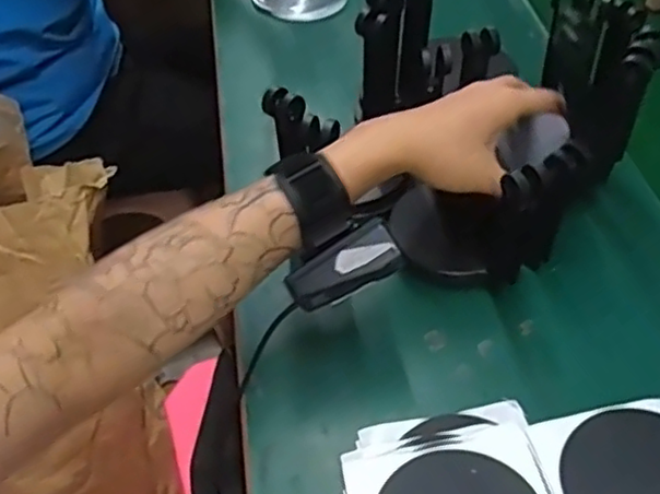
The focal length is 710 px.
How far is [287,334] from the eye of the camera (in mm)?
505

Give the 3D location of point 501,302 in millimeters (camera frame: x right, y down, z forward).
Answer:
(123, 40, 507)

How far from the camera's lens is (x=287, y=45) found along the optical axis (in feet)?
2.685

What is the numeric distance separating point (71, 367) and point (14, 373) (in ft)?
0.108

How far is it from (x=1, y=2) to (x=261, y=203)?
61.9 cm

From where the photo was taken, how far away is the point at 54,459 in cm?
83.0

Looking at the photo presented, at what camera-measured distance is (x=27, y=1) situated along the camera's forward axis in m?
0.871

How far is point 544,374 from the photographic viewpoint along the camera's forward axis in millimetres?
479

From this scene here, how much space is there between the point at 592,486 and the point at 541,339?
0.124 meters

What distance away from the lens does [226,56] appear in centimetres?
83.0

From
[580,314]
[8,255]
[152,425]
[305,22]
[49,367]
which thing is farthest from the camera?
[152,425]

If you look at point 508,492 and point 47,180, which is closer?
point 508,492

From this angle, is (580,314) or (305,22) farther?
(305,22)

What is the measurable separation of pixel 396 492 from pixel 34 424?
195 mm

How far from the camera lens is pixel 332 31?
79.1 cm

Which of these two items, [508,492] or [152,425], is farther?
[152,425]

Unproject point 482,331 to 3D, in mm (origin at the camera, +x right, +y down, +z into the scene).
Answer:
(107, 60, 497)

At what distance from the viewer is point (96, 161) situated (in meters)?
0.786

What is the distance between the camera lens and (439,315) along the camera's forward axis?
1.669 feet

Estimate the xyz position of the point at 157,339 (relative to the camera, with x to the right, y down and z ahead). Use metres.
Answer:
(-0.095, 0.051, 0.396)

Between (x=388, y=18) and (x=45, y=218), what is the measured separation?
40.1cm

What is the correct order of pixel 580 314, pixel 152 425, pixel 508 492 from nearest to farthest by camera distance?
pixel 508 492 → pixel 580 314 → pixel 152 425

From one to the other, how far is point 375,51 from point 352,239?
20.0cm
